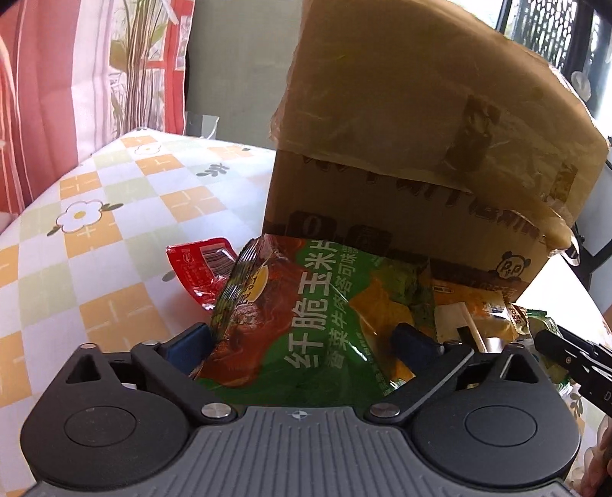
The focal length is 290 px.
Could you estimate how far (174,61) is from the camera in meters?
0.49

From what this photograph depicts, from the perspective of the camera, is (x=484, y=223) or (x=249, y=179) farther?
(x=249, y=179)

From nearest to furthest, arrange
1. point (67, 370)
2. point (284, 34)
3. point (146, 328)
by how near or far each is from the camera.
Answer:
point (67, 370)
point (146, 328)
point (284, 34)

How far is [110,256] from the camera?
198 mm

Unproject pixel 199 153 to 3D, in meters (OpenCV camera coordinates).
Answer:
(-0.141, -0.149, 0.366)

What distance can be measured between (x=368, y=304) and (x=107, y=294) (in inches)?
6.92

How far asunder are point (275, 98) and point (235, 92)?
7.40 inches

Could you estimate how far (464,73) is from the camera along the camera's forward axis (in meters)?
0.12

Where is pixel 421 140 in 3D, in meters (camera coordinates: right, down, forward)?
(0.075, -0.074, 0.157)

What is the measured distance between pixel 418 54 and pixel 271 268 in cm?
14.7

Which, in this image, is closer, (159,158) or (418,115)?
(418,115)

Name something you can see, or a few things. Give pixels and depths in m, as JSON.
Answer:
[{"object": "tablecloth", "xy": [114, 214], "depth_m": 0.236}]

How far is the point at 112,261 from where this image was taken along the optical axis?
19.5cm

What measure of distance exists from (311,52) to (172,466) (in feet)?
0.60

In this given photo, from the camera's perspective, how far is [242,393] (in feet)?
0.36

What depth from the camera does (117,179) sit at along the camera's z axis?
28.1 centimetres

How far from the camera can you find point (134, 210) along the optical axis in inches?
9.69

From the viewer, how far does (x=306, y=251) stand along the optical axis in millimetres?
155
